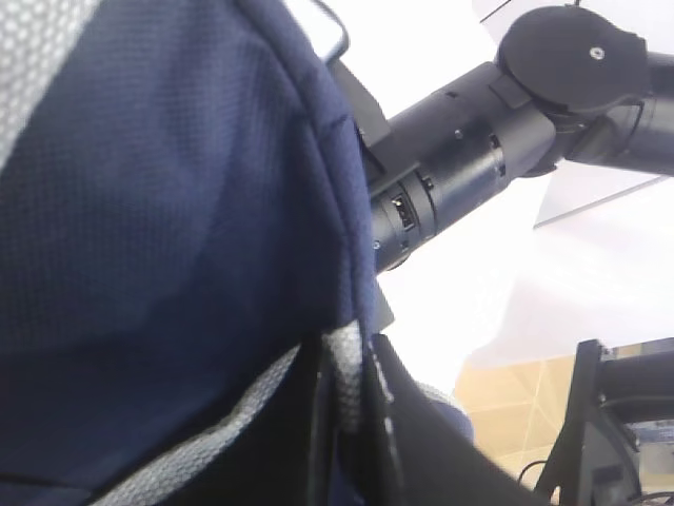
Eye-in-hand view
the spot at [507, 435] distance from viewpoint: 65 inches
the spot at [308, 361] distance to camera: 4 inches
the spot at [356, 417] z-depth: 4 inches
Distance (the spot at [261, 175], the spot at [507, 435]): 70 inches
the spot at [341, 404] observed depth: 4 inches
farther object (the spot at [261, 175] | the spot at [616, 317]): The spot at [616, 317]
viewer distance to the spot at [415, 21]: 22 inches
